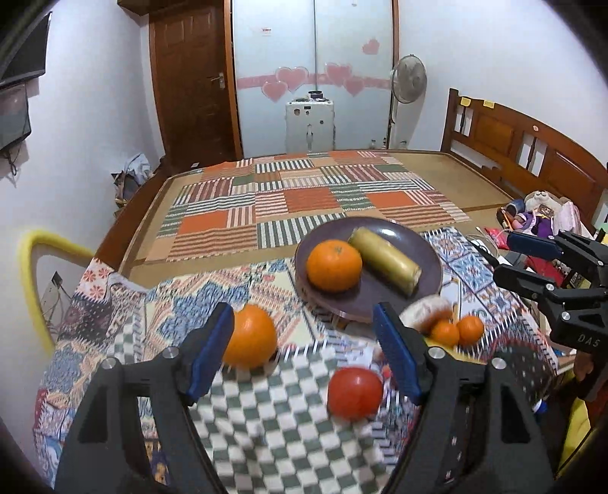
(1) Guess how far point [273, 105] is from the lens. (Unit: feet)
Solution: 5.8 feet.
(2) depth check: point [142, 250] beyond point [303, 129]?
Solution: No.
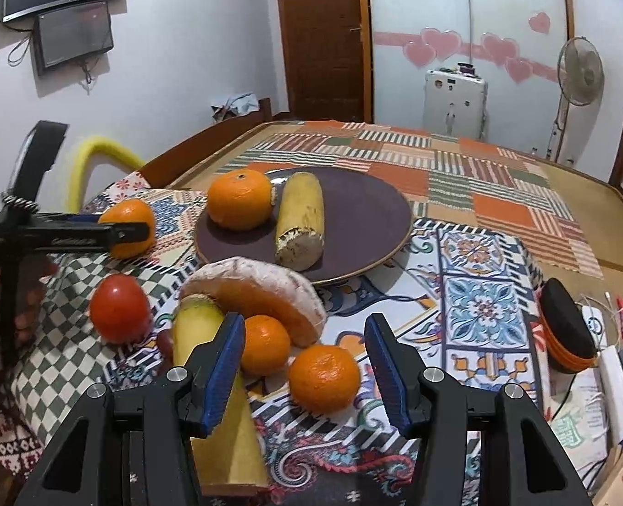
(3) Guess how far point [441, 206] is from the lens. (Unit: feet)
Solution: 2.1 feet.
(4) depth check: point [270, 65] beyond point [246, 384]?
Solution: Yes.
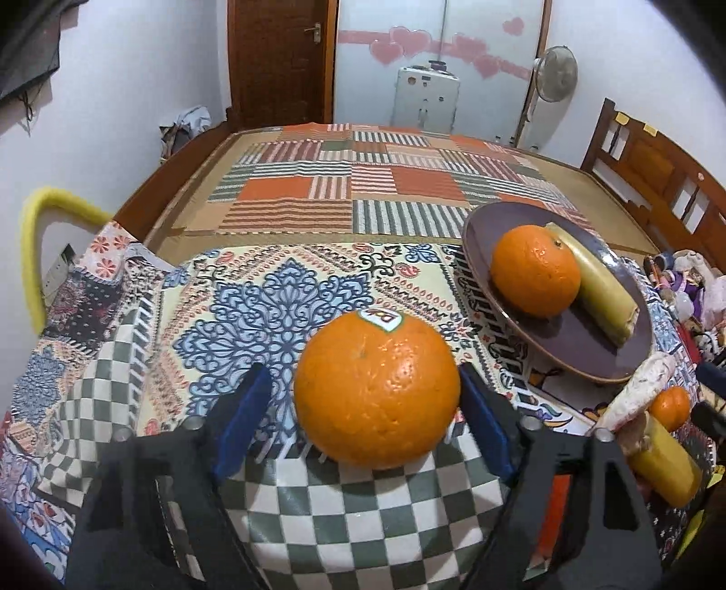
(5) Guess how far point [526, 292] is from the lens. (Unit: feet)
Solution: 0.5 feet.
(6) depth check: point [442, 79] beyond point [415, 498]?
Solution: Yes.
